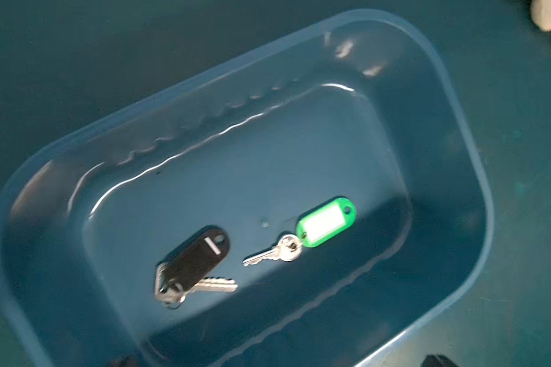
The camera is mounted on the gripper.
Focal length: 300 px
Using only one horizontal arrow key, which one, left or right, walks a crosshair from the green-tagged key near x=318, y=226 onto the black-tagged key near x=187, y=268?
left

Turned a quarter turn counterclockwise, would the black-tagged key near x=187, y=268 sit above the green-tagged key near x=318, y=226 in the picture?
no

